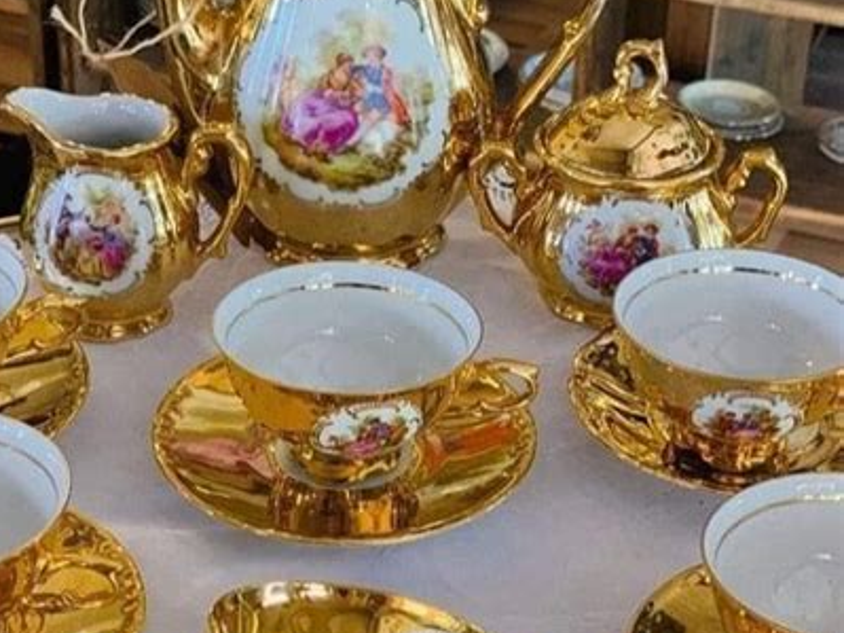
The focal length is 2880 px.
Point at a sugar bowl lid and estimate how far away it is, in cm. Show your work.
Location: (631, 130)
Endpoints: (538, 138), (707, 125)
Size in pixels = √((707 − 538)² + (138 − 125)²) = 169 px
Real size ≈ 7.1 cm
Distance from the camera = focal length × real size / size in pixels = 2880 × 7.1 / 169 = 121.0 cm
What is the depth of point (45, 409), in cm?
114.6
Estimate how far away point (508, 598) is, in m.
1.064
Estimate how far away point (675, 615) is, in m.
1.045
